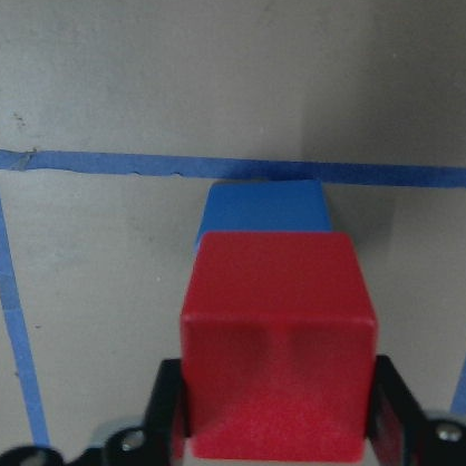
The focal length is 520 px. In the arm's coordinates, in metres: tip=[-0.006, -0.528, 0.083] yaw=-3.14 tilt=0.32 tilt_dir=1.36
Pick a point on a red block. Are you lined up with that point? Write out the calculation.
Red block: at (279, 321)
Spot straight below the gripper: (274, 388)
Offset right in the image ≈ 0.000 m
Offset up in the image ≈ 0.037 m
Image right, in the arm's axes = (cos(yaw), sin(yaw)) = (cos(-3.14), sin(-3.14)) = (-1.000, -0.002)
Image up, in the arm's axes = (-sin(yaw), cos(yaw)) = (0.002, -1.000)
Move = offset right × image right + offset up × image up = 0.000 × (-1.000, -0.002) + 0.037 × (0.002, -1.000) = (0.000, -0.037) m
Goal = tip + move = (-0.006, -0.528) + (0.000, -0.037) = (-0.006, -0.565) m
Length of the move = √(0.000² + (-0.037)²) = 0.037 m
Lined up (within 0.02 m)? 0.037 ≥ 0.02, so no
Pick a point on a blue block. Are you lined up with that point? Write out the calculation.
Blue block: at (267, 206)
Spot straight below the gripper: (274, 388)
Offset right in the image ≈ -0.004 m
Offset up in the image ≈ 0.034 m
Image right, in the arm's axes = (cos(yaw), sin(yaw)) = (cos(-3.14), sin(-3.14)) = (-1.000, -0.002)
Image up, in the arm's axes = (-sin(yaw), cos(yaw)) = (0.002, -1.000)
Move = offset right × image right + offset up × image up = -0.004 × (-1.000, -0.002) + 0.034 × (0.002, -1.000) = (0.004, -0.034) m
Goal = tip + move = (-0.006, -0.528) + (0.004, -0.034) = (-0.002, -0.562) m
Length of the move = √(0.004² + (-0.034)²) = 0.034 m
Lined up (within 0.02 m)? 0.034 ≥ 0.02, so no
